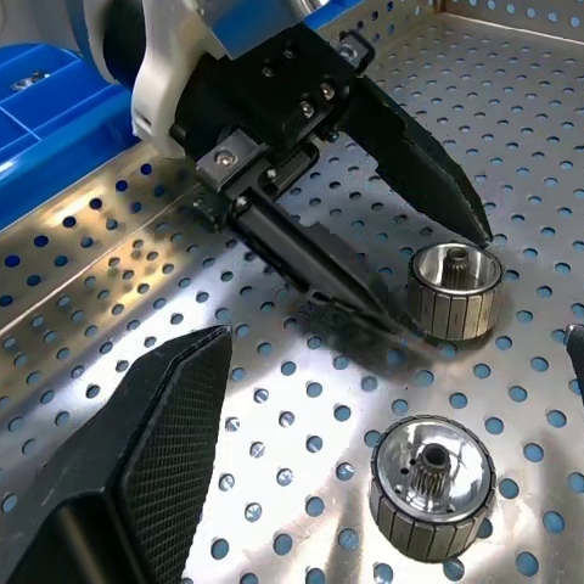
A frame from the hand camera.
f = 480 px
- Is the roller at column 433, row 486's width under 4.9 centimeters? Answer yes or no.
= yes
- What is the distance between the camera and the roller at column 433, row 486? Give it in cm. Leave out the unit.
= 13.6
